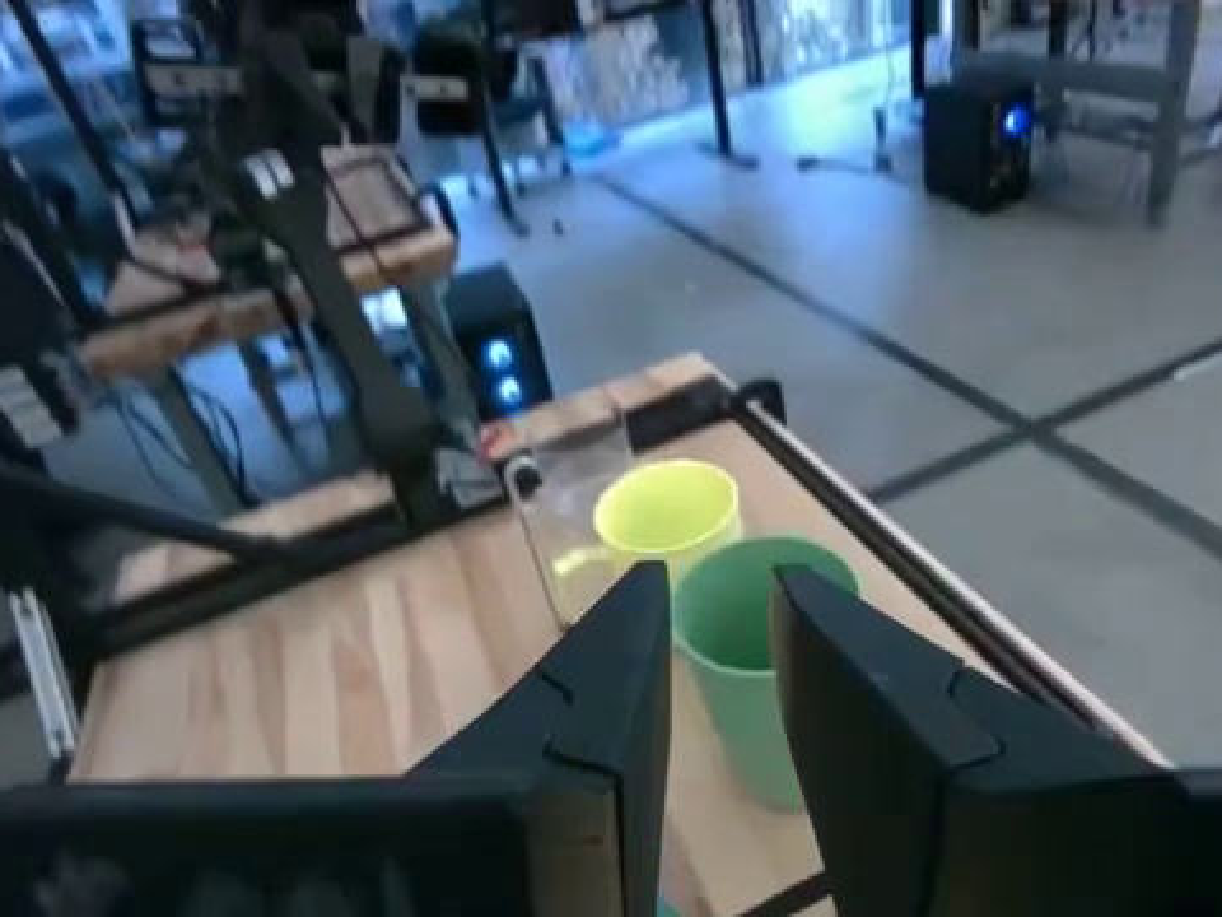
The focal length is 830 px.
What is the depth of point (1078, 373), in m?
2.482
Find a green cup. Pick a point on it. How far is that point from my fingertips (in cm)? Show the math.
Where the fingertips would meet: pixel (739, 595), depth ≈ 10.9 cm
Green cup: pixel (724, 594), depth ≈ 39.6 cm
Ahead = object depth - fingertip depth = 39.6 - 10.9 = 28.7 cm
Right of the fingertips ≈ 2.0 cm
Down from the fingertips ≈ 4.8 cm
Total distance = sqrt(ahead^2 + right^2 + down^2) = sqrt(28.7^2 + 2.0^2 + 4.8^2) = 29.2 cm
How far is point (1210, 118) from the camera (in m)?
3.412
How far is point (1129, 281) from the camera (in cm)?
287.8
